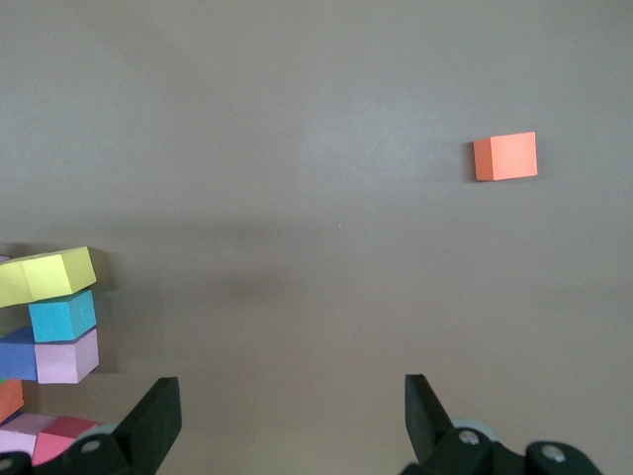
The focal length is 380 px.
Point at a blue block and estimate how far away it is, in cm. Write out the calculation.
Pixel: (62, 319)
Edges: (59, 297), (68, 340)
Size in the image = sqrt((68 - 59)^2 + (340 - 297)^2) = 44 px
Actual size ≈ 6.4 cm
Depth = focal length * actual size / size in the image = 380 * 6.4 / 44 = 55.3 cm
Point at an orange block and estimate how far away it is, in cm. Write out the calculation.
Pixel: (504, 157)
Edges: (503, 136), (508, 178)
Size in the image = sqrt((508 - 503)^2 + (178 - 136)^2) = 42 px
Actual size ≈ 5.8 cm
Depth = focal length * actual size / size in the image = 380 * 5.8 / 42 = 52.5 cm
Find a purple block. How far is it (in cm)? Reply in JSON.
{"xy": [64, 361], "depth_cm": 56.3}
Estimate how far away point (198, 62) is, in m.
0.556
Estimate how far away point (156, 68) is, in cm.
55.7
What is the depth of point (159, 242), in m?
0.599
